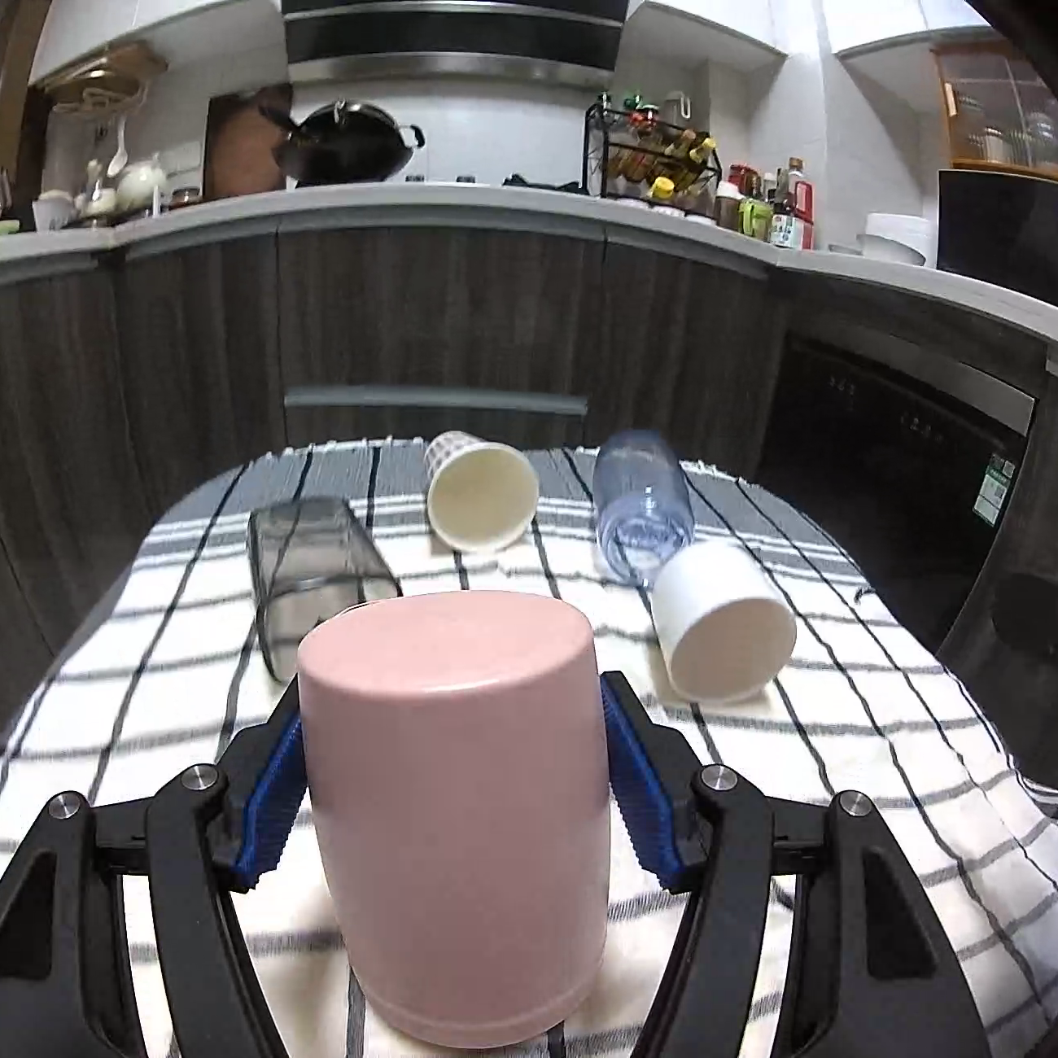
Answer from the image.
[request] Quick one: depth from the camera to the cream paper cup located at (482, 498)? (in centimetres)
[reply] 32.4 cm.
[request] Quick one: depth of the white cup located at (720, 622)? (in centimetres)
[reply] 19.9 cm.
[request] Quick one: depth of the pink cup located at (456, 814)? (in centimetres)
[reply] 7.4 cm.
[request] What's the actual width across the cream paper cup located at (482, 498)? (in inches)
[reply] 2.9 in.
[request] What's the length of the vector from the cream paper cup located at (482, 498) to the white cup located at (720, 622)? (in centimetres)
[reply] 17.4 cm.
